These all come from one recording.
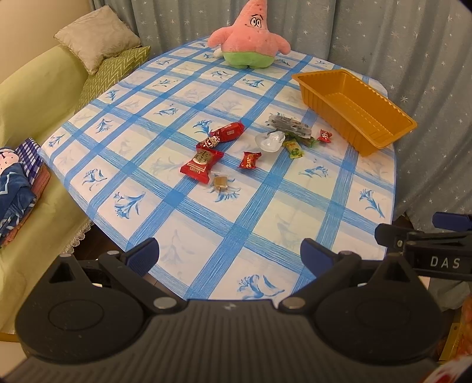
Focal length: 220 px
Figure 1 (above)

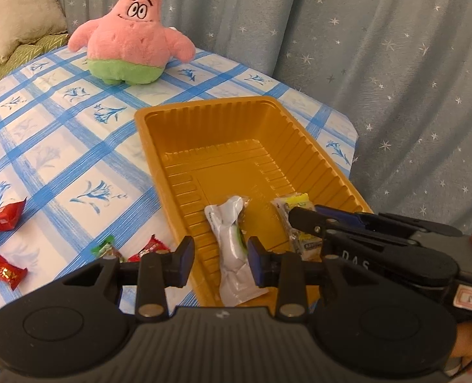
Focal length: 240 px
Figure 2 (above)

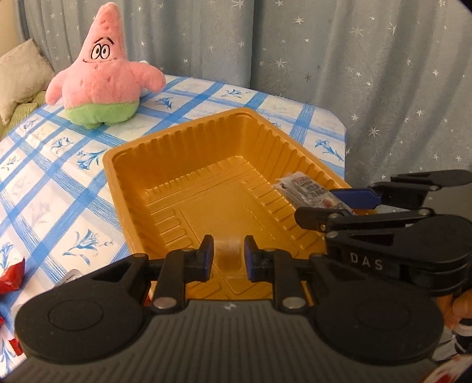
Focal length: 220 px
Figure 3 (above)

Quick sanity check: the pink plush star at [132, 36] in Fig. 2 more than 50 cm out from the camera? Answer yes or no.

No.

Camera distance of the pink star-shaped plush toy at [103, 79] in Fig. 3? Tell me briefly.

29.3 cm.

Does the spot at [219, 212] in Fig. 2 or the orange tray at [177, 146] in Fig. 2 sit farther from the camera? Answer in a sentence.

The orange tray at [177, 146] in Fig. 2 is the more distant one.

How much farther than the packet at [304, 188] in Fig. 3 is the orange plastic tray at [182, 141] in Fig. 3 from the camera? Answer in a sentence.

That's about 8.9 cm.

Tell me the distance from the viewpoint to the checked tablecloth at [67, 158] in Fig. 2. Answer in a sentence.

I'd estimate 27.8 cm.

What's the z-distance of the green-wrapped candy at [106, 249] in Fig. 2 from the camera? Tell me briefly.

Roughly 21.3 cm.

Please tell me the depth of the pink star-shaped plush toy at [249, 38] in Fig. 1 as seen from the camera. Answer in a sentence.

It's about 50.3 cm away.

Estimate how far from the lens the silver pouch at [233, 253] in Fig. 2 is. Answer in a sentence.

It's about 23.1 cm away.

